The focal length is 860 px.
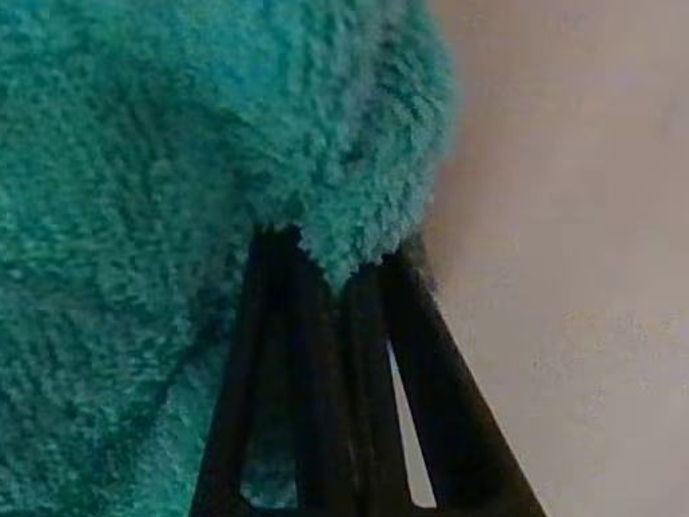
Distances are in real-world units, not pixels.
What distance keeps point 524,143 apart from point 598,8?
0.086 ft

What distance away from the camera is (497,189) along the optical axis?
15.3cm

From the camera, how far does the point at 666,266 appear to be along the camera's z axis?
154 mm

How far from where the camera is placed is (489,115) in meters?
0.153

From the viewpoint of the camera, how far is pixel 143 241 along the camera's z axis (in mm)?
115

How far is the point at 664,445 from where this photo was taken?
0.154 metres

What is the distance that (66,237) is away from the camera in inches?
4.51

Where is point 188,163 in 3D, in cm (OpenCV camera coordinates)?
(-2.1, -1.3, 11.6)

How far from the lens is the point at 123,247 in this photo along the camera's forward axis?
11.5 cm

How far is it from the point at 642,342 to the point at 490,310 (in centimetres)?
2.7

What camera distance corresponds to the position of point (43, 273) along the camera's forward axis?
114mm

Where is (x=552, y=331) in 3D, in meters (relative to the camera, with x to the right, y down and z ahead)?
(0.036, 0.013, 0.154)

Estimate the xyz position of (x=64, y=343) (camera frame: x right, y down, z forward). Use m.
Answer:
(-0.038, 0.012, 0.114)

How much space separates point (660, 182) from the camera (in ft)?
0.504
